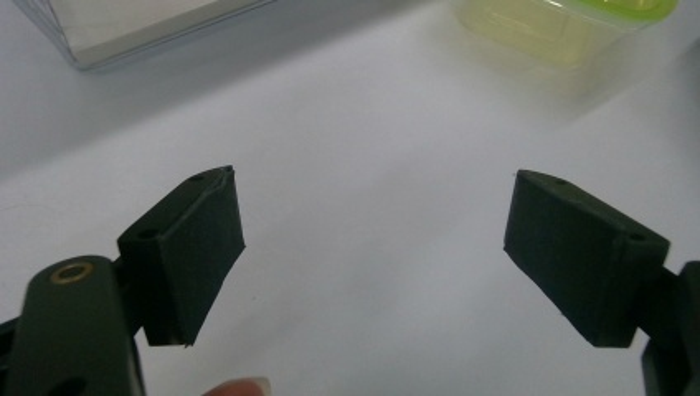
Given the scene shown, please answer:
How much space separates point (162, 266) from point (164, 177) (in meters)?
0.123

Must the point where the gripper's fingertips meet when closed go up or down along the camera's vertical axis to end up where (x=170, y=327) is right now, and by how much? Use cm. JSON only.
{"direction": "down", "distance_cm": 3.2}

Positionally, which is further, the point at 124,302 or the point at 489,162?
the point at 489,162

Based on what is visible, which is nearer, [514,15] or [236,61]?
[236,61]

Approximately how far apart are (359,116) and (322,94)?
0.024 m

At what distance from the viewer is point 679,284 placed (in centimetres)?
6.8

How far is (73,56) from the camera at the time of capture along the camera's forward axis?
0.614 feet

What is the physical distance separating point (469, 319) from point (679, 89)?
20.2 centimetres

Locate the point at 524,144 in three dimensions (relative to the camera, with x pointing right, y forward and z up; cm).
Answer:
(9.7, 19.9, 3.0)

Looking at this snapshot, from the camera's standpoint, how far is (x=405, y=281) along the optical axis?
167 millimetres

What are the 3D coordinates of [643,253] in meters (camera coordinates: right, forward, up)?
(0.058, 0.071, -0.011)

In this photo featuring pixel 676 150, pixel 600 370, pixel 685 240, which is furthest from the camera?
pixel 676 150

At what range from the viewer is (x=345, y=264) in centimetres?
16.8

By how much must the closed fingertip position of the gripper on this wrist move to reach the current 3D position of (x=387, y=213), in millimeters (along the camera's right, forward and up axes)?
(14, 71, -12)

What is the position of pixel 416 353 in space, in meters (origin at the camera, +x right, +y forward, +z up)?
(0.029, 0.155, -0.068)

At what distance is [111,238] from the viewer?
0.540 ft

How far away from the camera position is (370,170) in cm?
18.7

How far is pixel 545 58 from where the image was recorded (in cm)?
22.4

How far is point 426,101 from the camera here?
0.675 feet

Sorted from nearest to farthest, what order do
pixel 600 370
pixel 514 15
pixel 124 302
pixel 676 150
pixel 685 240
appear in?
pixel 124 302
pixel 600 370
pixel 685 240
pixel 676 150
pixel 514 15

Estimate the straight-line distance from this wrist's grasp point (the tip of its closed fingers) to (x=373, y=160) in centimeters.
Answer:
8.3

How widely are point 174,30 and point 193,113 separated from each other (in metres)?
0.053

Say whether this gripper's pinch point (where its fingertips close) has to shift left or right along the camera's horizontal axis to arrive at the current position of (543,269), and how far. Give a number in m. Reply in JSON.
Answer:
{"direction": "right", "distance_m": 0.045}

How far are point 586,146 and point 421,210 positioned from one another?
0.107 m

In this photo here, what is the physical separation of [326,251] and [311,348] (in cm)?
4.3

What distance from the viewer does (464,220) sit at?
18.0cm

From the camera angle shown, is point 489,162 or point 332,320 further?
point 489,162
